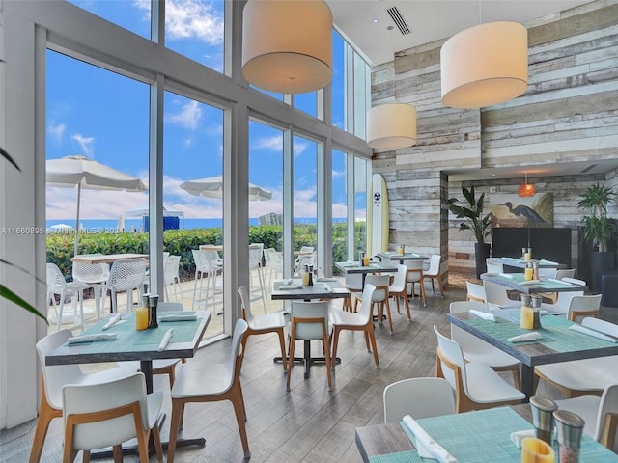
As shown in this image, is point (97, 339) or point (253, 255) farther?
point (253, 255)

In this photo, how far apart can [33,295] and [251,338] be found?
2.45 m

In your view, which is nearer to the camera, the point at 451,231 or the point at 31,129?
the point at 31,129

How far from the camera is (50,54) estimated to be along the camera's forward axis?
285 centimetres

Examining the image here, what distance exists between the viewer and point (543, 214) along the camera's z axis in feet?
27.0

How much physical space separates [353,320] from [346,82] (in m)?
5.84

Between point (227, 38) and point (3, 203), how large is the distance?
3.34 meters

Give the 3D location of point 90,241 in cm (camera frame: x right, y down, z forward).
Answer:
(-212, 10, 317)

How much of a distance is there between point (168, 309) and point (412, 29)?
271 inches

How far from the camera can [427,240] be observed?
7.30 metres

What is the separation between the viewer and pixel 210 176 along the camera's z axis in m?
4.30

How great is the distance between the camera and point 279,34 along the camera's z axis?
2.26 meters

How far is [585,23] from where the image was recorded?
227 inches

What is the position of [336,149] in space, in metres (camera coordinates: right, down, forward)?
(0.59, -1.76, 6.95)

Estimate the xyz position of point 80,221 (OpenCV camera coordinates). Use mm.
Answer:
(-2164, -96, 3092)

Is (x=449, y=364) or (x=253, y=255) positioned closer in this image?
(x=449, y=364)

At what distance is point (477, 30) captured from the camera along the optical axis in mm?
2604

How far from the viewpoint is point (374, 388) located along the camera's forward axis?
9.86 ft

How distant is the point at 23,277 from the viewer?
2.50m

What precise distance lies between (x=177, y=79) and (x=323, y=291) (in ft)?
9.44

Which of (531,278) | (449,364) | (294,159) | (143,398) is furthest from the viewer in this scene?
(294,159)

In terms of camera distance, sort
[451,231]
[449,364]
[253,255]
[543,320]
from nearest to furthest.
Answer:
[449,364], [543,320], [253,255], [451,231]

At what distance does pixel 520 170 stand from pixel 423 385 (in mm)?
7145
